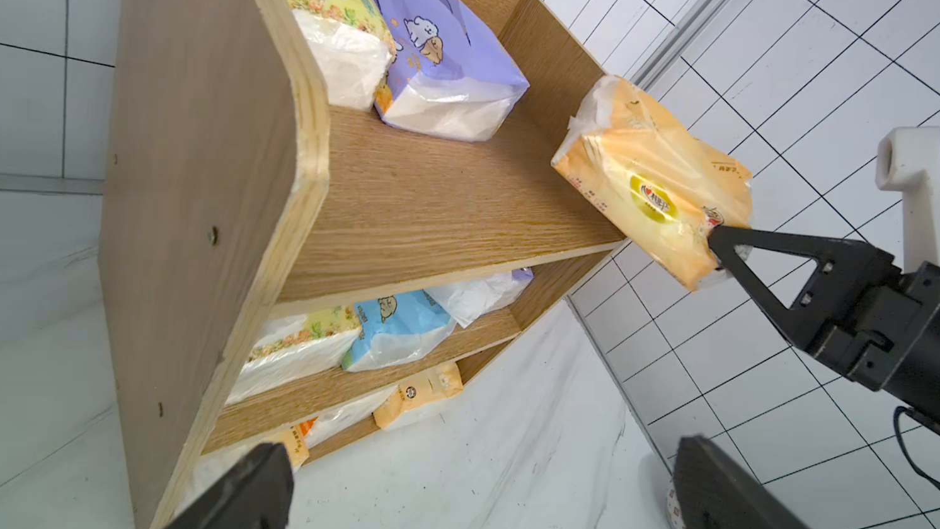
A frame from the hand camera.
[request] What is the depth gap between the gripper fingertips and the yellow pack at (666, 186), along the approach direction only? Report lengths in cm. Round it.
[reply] 18 centimeters along the approach axis.
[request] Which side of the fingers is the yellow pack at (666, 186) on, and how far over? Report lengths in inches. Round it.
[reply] About 5 inches to the right.
